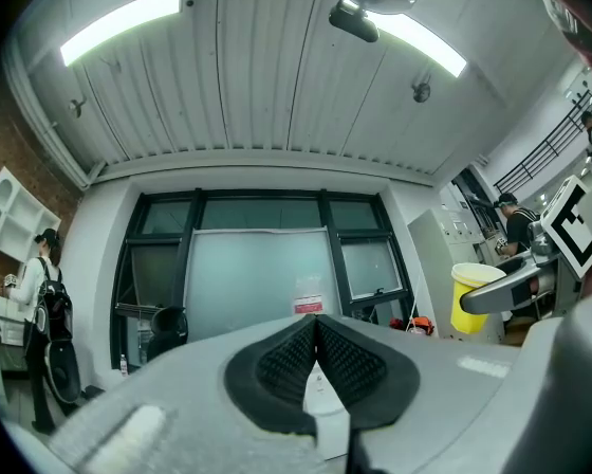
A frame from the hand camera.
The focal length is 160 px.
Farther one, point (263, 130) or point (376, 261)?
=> point (376, 261)
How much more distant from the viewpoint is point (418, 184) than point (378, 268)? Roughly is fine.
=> 39 centimeters
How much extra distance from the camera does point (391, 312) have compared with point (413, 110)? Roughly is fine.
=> 66 centimeters
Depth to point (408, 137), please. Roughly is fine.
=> 162 centimeters
